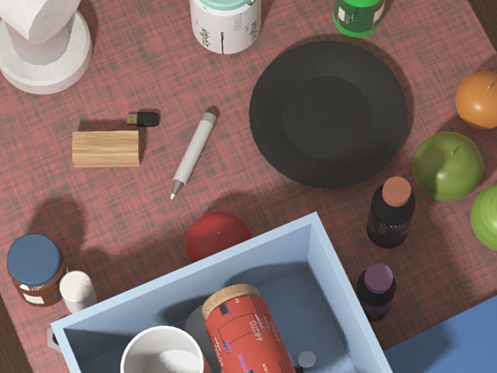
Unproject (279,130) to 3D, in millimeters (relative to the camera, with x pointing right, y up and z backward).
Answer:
(36, 66, -1931)

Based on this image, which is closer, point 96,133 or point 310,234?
point 310,234

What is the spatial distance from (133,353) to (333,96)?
1.377 feet

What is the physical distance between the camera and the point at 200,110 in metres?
1.947

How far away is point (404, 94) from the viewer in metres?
1.953

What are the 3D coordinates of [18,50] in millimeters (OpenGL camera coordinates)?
(-268, 158, -1911)

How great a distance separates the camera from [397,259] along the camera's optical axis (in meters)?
1.887

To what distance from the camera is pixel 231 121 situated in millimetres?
1943

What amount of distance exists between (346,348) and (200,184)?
0.852ft

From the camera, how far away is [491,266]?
188.3 centimetres

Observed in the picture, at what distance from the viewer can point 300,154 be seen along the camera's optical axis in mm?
1923

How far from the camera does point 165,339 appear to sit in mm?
1752

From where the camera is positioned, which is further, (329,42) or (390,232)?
(329,42)

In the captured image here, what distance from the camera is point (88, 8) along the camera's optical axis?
6.532ft

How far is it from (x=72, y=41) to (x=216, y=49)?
0.558 feet

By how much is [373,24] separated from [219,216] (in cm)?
31.2

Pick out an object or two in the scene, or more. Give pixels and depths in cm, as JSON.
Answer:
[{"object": "jar", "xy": [36, 269], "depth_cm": 178.5}, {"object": "cylinder", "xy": [78, 291], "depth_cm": 180.8}]
